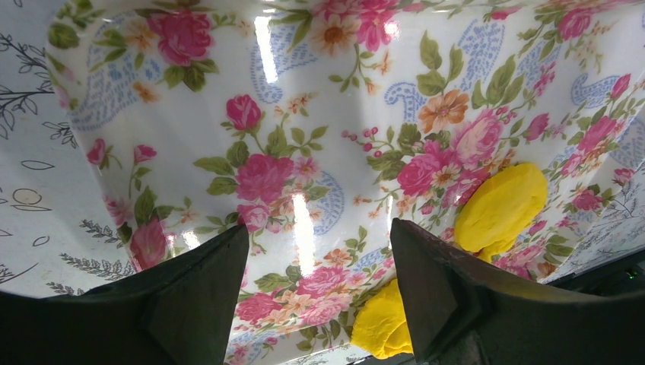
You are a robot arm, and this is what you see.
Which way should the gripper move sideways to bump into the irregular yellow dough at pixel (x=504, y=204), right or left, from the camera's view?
Right.
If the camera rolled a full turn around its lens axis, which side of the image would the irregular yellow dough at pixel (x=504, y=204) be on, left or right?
Right.
